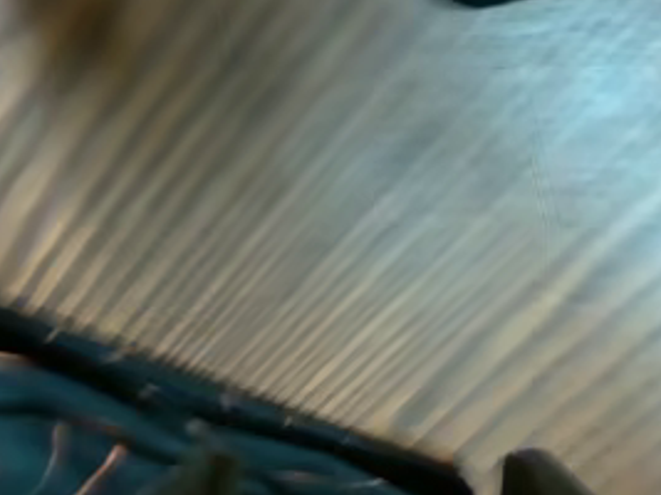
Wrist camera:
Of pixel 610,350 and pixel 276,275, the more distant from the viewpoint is pixel 610,350.
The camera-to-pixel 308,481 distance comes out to 17.9 cm.
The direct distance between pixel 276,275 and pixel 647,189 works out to 6.7 cm.
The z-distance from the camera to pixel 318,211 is 13.3 cm.
